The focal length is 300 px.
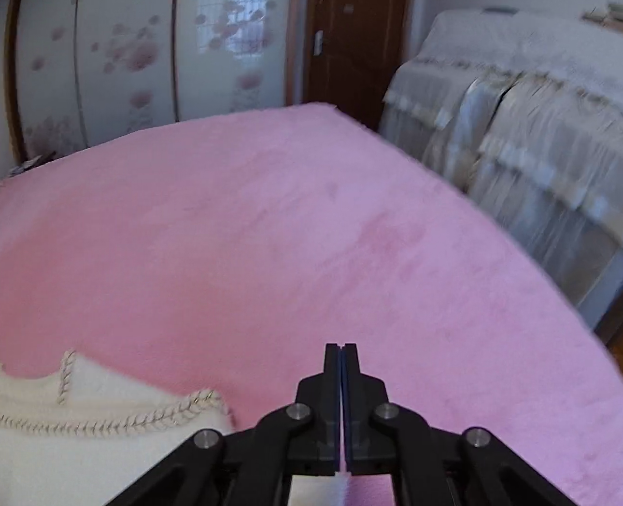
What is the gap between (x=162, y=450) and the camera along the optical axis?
17.2 centimetres

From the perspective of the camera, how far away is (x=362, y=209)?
456 millimetres

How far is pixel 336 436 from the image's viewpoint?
0.229ft

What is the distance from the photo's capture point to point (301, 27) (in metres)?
1.85

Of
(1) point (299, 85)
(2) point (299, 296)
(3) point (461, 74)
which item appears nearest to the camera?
(2) point (299, 296)

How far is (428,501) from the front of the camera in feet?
0.14

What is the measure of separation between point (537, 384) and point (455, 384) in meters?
0.10

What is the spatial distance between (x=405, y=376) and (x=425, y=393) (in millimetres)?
24

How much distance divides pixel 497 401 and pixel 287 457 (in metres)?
0.23

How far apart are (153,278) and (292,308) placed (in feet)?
0.62

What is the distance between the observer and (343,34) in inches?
80.44

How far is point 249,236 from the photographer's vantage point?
40.5 centimetres

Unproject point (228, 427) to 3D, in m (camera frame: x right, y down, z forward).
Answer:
(-0.068, 0.132, 0.194)

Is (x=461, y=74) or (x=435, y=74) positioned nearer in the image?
(x=461, y=74)

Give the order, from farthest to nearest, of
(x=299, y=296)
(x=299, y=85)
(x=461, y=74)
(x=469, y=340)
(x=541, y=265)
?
(x=299, y=85)
(x=461, y=74)
(x=541, y=265)
(x=299, y=296)
(x=469, y=340)

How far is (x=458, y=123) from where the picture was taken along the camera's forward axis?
1.02 meters

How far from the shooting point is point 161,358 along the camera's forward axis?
0.25m

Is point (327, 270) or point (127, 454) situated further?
point (327, 270)

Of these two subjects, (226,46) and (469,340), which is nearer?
(469,340)

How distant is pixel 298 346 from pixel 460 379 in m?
0.15

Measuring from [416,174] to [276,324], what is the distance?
0.45 m

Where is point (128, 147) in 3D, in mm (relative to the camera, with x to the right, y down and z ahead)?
(-669, -390, 875)

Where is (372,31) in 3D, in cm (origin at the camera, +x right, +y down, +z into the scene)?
(47.7, -199.3, 206.1)
